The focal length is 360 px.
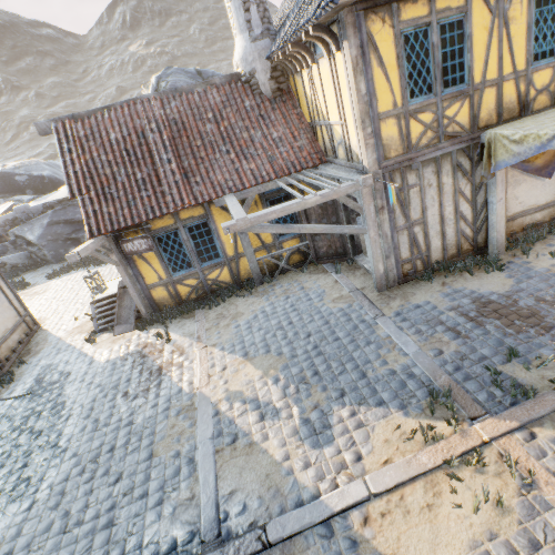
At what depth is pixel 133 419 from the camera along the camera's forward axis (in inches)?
288

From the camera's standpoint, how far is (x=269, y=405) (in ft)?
21.4

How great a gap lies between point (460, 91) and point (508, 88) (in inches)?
49.8

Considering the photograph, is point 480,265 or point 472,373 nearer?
point 472,373

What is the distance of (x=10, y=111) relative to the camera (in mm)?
68676

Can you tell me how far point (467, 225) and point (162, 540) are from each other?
28.8 ft

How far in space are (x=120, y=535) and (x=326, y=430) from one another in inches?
129

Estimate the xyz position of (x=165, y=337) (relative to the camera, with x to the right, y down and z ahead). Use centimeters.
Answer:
(-297, 163, 982)

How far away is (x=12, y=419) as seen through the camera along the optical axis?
28.1 feet

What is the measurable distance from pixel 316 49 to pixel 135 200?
5851 mm

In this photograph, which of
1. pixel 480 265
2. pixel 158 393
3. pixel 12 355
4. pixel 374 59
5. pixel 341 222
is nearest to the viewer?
pixel 374 59

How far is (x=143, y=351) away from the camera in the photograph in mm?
9539

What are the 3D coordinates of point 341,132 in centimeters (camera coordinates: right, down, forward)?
(153, -341, 828)

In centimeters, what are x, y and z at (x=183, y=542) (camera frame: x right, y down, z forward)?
(-123, 353, 484)

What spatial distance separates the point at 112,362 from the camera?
31.1 feet

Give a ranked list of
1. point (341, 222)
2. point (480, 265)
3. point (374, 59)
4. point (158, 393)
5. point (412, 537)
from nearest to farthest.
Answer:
point (412, 537)
point (374, 59)
point (158, 393)
point (480, 265)
point (341, 222)

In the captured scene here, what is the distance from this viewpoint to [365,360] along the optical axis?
681 centimetres

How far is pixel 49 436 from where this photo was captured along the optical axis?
7.61 metres

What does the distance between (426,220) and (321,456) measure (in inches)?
229

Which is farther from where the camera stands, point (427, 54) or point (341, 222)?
point (341, 222)

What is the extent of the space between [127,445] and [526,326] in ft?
25.3

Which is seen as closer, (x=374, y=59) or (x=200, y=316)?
(x=374, y=59)

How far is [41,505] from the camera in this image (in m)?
6.12
